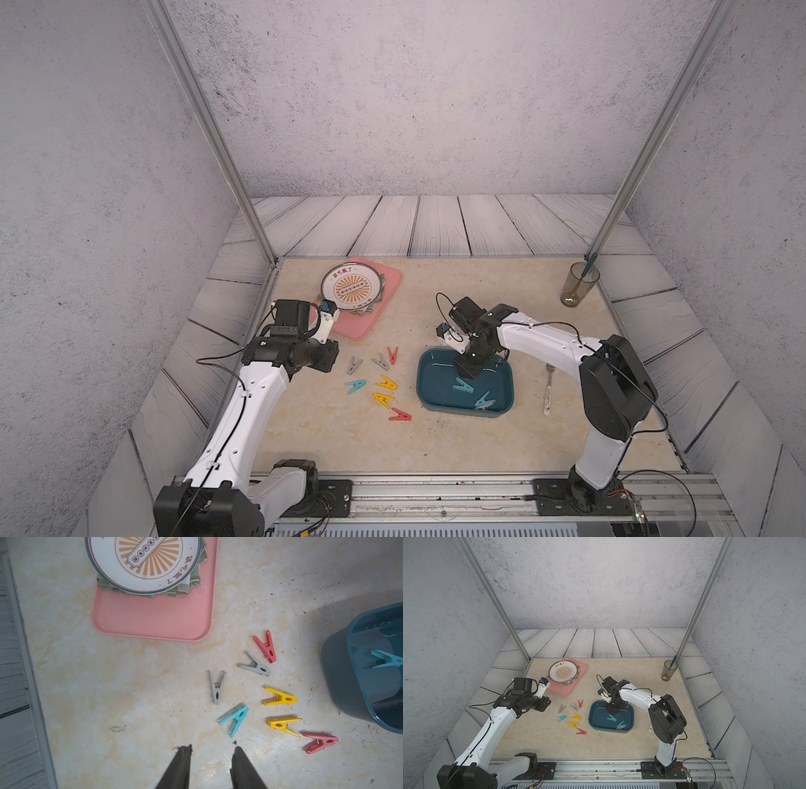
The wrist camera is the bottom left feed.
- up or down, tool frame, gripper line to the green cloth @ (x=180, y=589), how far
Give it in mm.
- Up 95 millimetres.
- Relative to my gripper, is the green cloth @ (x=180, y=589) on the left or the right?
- Left.
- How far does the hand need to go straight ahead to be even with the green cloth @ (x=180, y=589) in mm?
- Around 231 millimetres.
